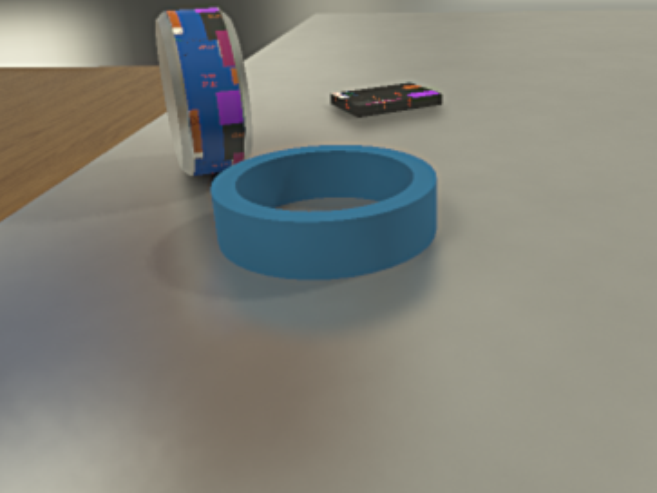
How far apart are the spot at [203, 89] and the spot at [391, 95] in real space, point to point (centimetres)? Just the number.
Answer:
20.0
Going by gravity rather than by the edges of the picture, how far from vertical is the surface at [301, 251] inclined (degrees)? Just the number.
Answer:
0
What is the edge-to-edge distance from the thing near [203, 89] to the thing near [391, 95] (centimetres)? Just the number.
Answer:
10.0
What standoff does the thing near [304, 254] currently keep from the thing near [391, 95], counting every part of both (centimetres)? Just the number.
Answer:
14.2
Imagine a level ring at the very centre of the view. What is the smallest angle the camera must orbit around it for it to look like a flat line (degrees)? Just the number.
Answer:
25
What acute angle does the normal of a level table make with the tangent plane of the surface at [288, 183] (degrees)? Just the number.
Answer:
0
